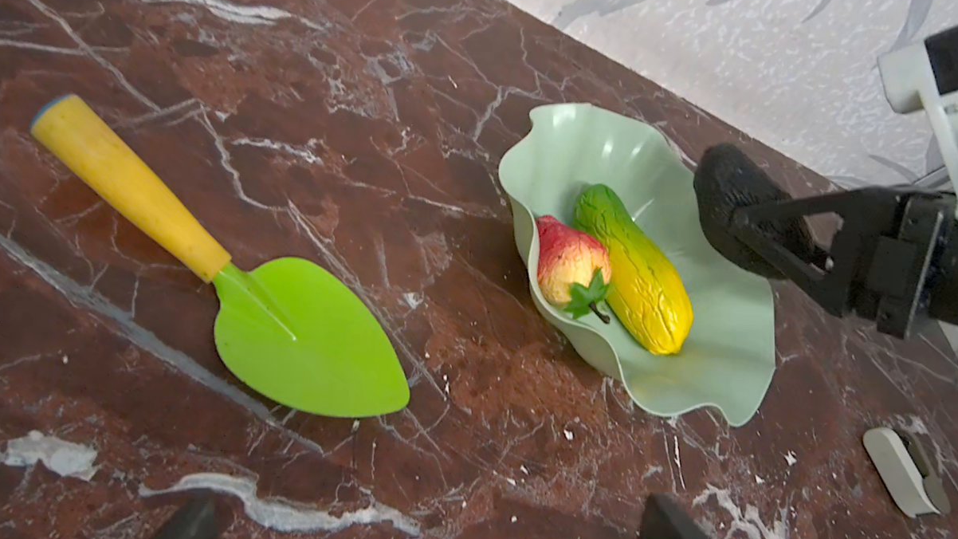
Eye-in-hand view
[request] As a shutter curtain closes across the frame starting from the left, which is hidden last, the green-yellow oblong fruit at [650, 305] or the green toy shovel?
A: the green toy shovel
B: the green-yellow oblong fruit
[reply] B
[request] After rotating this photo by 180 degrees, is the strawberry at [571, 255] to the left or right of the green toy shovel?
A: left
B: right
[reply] A
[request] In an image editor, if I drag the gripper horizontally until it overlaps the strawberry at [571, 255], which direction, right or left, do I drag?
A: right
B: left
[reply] A
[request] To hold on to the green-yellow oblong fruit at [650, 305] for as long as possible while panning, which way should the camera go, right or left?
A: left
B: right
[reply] B
